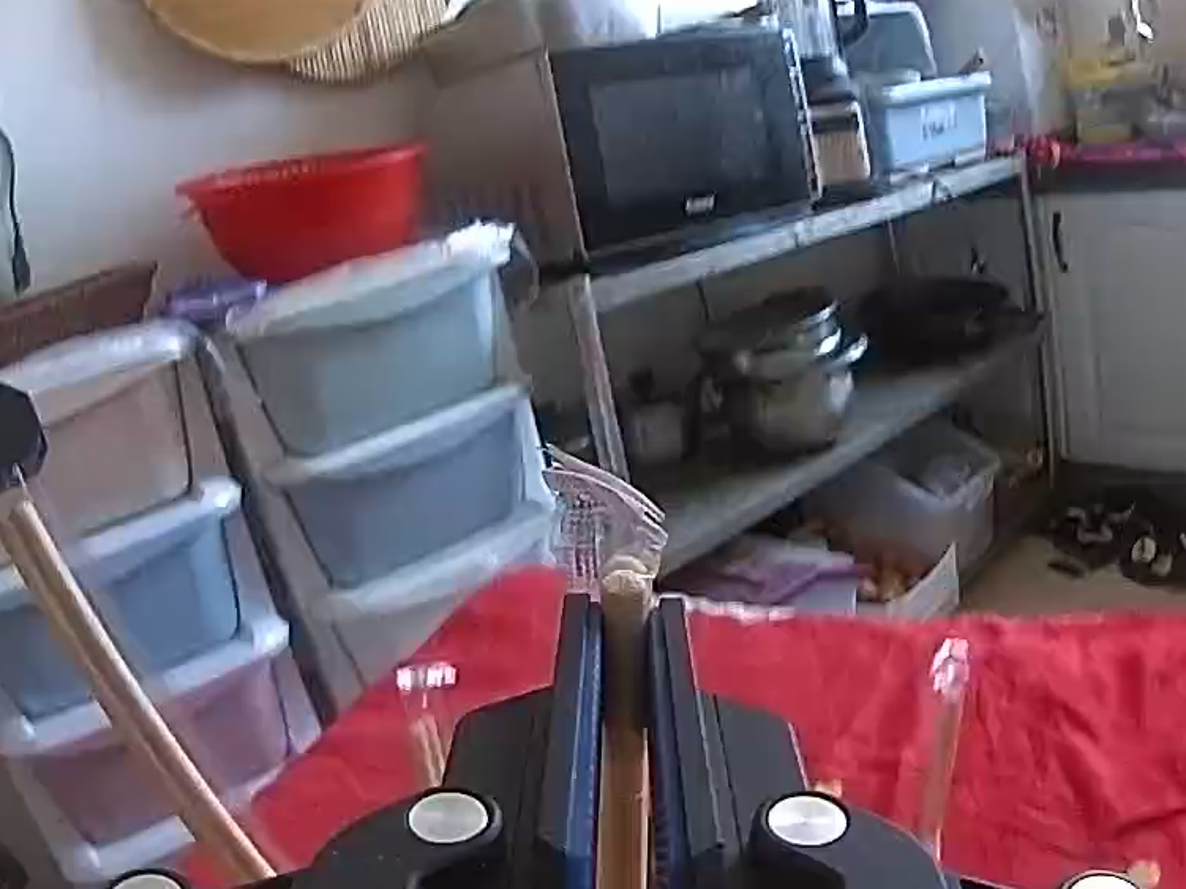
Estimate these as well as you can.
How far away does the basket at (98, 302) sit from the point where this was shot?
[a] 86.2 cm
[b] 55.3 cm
[a] 86.2 cm
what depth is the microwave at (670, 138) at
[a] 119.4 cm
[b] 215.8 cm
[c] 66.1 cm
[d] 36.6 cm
[a] 119.4 cm
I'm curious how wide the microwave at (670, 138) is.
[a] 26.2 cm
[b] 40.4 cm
[a] 26.2 cm
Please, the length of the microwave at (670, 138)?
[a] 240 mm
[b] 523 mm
[b] 523 mm
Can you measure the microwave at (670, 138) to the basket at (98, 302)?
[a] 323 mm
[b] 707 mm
[b] 707 mm
